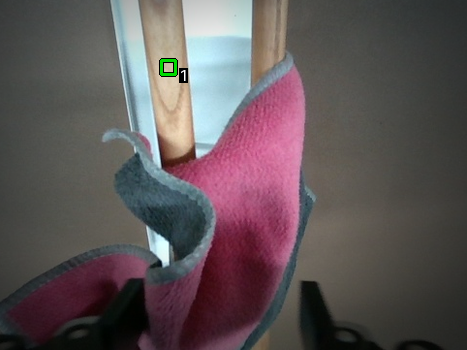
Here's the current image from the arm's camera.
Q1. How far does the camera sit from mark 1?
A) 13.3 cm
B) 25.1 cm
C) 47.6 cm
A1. A

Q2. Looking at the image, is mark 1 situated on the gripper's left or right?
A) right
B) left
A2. B

